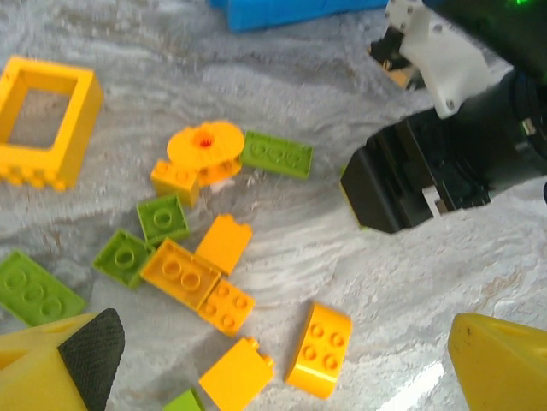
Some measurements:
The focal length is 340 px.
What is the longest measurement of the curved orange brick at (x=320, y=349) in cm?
It's about 6 cm long.

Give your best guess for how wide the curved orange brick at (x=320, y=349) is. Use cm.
About 4 cm.

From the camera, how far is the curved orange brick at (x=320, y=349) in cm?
It's about 24 cm away.

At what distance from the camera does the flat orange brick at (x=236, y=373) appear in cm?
Somewhere near 21 cm.

